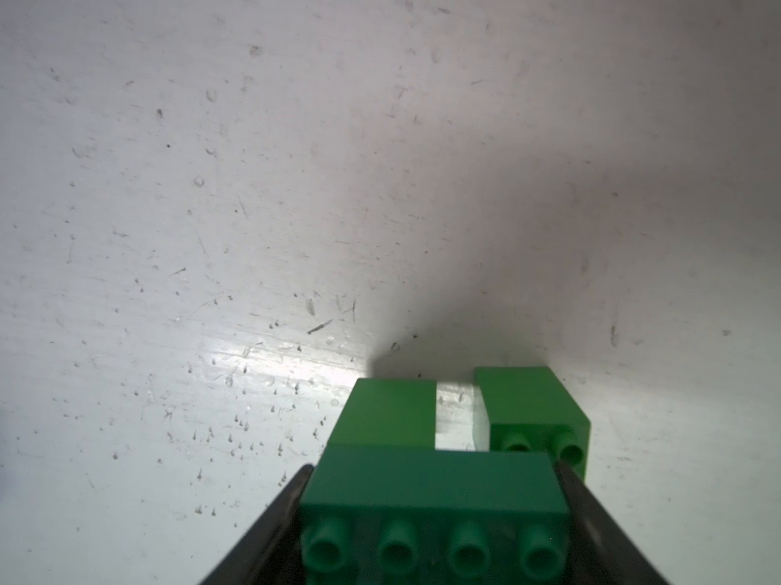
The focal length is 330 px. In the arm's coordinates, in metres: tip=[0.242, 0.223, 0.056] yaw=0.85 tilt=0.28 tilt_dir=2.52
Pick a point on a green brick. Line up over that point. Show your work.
Green brick: at (527, 412)
Spot straight below the gripper: (439, 396)
Error right in the picture ≈ 0.027 m
Error up in the picture ≈ 0.013 m, after correcting for the viewing angle (in raw pixels, the point is below the landing spot)
Picture right, in the arm's axes = (cos(yaw), sin(yaw)) = (cos(0.85), sin(0.85)) = (0.660, 0.751)
Picture up, in the arm's axes = (-sin(yaw), cos(yaw)) = (-0.751, 0.660)
Move = error right × picture right + error up × picture up = 0.027 × (0.660, 0.751) + 0.013 × (-0.751, 0.660) = (0.008, 0.029) m
Target = tip + move = (0.242, 0.223) + (0.008, 0.029) = (0.250, 0.252) m
Distance to move = √(0.008² + 0.029²) = 0.030 m
Lined up before moving (within 0.02 m)? 0.030 ≥ 0.02, so no
